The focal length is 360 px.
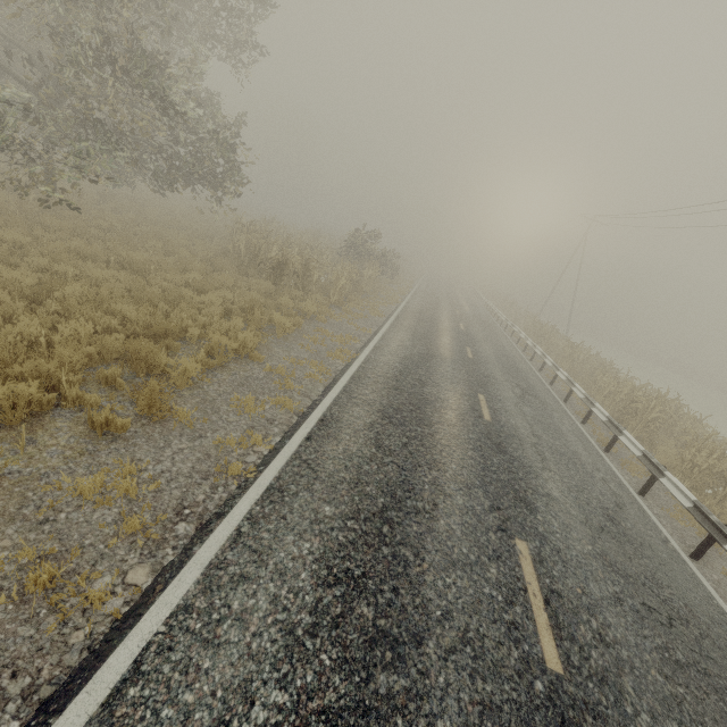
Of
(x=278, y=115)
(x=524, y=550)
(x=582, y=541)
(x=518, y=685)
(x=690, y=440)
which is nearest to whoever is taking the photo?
(x=518, y=685)

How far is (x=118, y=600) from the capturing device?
309 centimetres

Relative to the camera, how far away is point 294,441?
18.9 ft

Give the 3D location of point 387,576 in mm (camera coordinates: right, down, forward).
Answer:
(267, 2324, 3967)

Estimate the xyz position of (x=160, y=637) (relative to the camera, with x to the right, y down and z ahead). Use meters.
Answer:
(-1.58, 2.14, 2.84)

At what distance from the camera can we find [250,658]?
2883 mm

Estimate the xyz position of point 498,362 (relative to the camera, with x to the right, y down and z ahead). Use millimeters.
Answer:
(5766, -24, 15570)

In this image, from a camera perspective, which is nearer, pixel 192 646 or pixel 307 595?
pixel 192 646

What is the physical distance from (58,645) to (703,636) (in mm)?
7353

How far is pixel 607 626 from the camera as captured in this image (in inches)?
172

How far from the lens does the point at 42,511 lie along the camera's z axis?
352 cm

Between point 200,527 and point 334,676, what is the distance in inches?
78.4

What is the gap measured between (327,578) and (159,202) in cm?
2537

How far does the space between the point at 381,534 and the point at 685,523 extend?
27.5 feet

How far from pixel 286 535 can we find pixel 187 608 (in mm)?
1168

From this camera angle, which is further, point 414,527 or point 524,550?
point 524,550

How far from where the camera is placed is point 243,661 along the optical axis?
2.85 meters

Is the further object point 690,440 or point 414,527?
point 690,440

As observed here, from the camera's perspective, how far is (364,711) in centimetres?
279

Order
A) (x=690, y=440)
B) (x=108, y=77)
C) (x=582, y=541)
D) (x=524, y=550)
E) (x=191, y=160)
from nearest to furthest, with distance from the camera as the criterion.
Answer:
1. (x=524, y=550)
2. (x=582, y=541)
3. (x=108, y=77)
4. (x=690, y=440)
5. (x=191, y=160)

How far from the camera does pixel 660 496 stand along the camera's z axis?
30.5 feet
